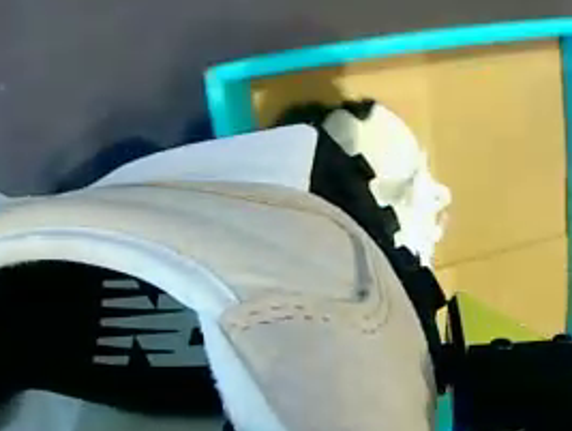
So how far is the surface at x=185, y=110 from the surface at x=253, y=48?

3.1 inches

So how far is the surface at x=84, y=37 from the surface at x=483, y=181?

15.2 inches

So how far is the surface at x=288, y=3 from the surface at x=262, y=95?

3.1 inches

